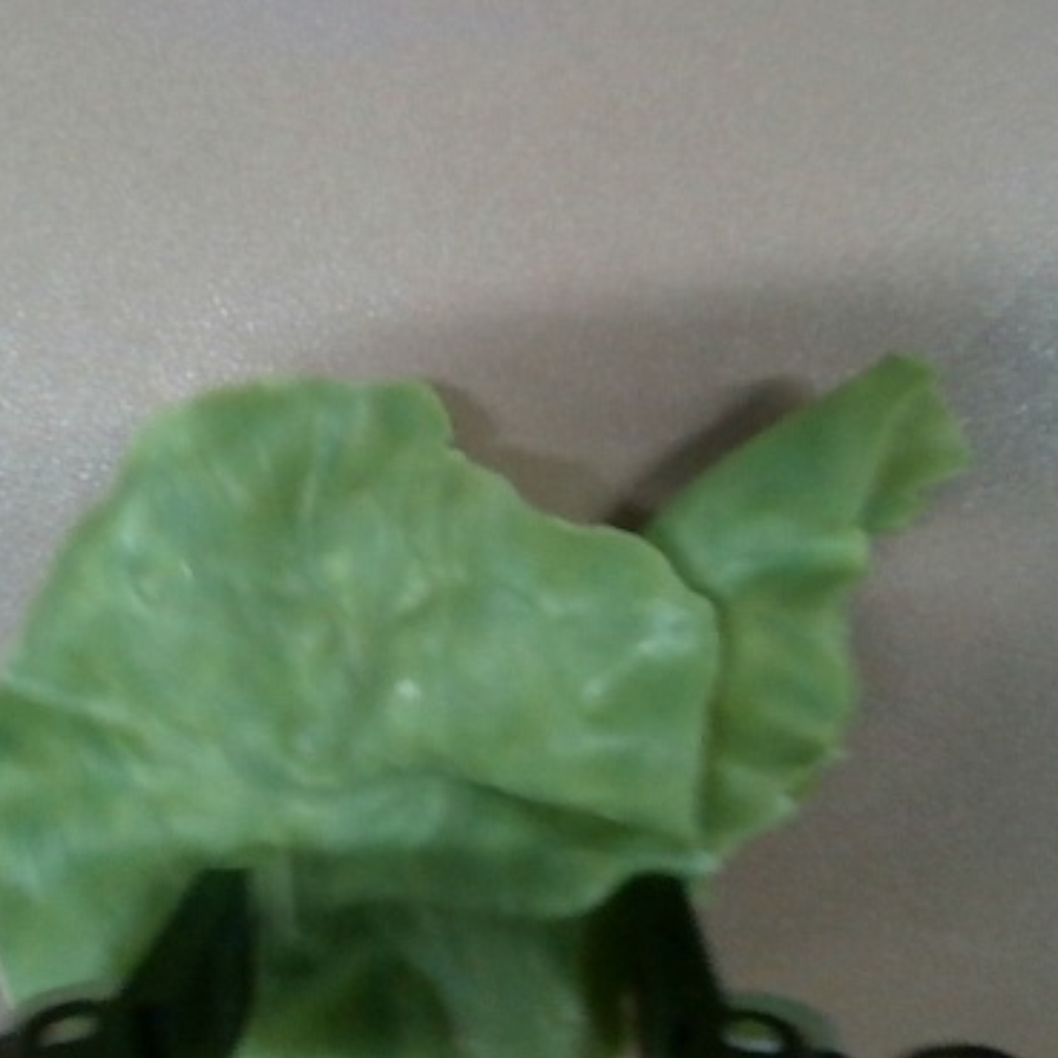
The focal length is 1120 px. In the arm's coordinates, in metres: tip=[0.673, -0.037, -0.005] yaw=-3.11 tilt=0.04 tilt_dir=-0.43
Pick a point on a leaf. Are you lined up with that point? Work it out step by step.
Leaf: at (386, 700)
Spot straight below the gripper: (439, 962)
Offset right in the picture ≈ -0.003 m
Offset up in the picture ≈ 0.045 m
Picture right, in the arm's axes = (cos(yaw), sin(yaw)) = (cos(-3.11), sin(-3.11)) = (-1.000, -0.032)
Picture up, in the arm's axes = (-sin(yaw), cos(yaw)) = (0.032, -1.000)
Move = offset right × picture right + offset up × picture up = -0.003 × (-1.000, -0.032) + 0.045 × (0.032, -1.000) = (0.004, -0.045) m
New position = tip + move = (0.673, -0.037) + (0.004, -0.045) = (0.677, -0.082) m
Distance to move = √(0.004² + (-0.045)²) = 0.045 m
Lined up (within 0.02 m)? 0.045 ≥ 0.02, so no
